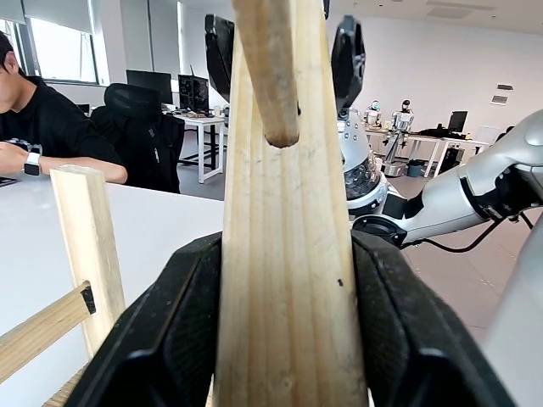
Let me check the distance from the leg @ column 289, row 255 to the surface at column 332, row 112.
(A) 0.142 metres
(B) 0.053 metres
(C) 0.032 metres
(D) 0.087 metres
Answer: (B)
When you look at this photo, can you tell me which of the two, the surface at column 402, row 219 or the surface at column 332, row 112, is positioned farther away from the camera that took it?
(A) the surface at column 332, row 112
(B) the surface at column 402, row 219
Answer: (B)
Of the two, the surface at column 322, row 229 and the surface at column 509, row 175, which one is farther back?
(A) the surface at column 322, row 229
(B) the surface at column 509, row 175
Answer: (B)
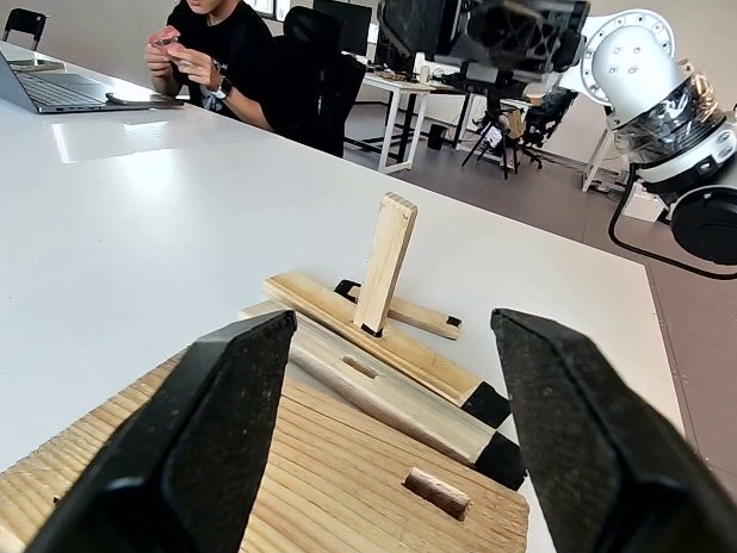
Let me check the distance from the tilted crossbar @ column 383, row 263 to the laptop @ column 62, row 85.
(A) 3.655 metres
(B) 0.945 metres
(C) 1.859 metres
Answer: (B)
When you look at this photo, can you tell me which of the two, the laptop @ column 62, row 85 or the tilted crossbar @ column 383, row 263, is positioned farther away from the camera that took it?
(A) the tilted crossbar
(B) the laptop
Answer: (B)
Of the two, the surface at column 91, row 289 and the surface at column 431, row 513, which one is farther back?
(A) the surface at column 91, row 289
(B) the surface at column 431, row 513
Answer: (A)
